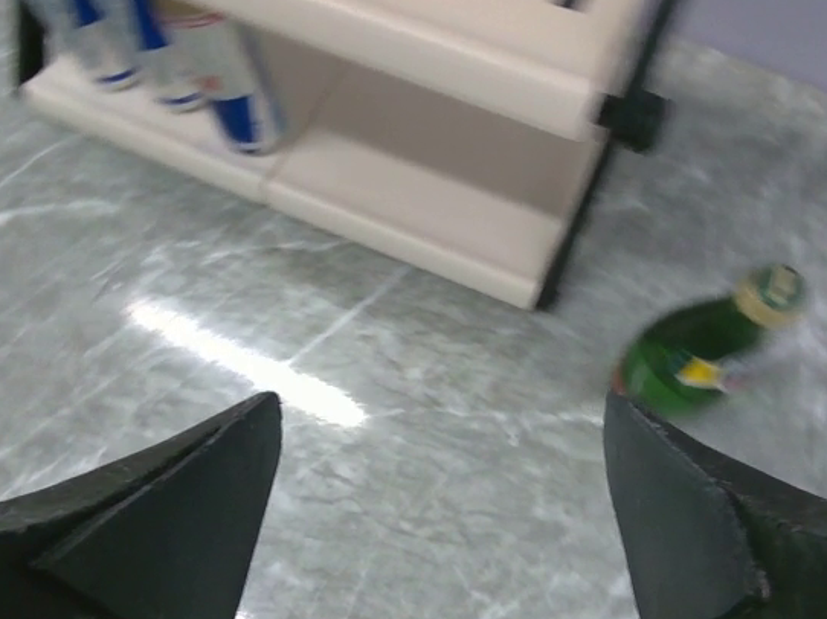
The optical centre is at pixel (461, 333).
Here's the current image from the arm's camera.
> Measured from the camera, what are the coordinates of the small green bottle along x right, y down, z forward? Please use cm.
(13.1, 1.2, 33.3)
